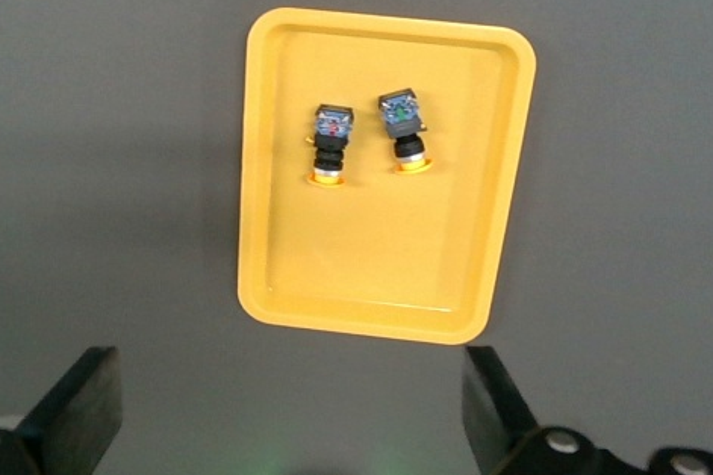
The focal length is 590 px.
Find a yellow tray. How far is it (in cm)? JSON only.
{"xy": [391, 256], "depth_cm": 62.8}
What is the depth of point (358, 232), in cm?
62.3
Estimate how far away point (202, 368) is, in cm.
69.3
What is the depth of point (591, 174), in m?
0.586
